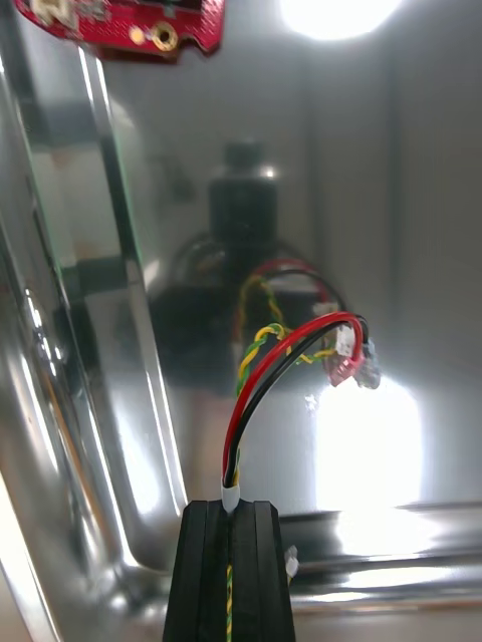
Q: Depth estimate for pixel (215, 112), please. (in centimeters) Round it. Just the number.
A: 11
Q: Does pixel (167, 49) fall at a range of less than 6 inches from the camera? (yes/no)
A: yes
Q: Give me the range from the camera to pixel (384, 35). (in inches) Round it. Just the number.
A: 4
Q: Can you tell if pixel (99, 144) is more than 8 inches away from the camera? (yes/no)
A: no
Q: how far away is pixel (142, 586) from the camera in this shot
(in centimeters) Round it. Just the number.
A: 16
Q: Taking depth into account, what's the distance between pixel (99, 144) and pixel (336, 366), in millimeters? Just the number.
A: 102
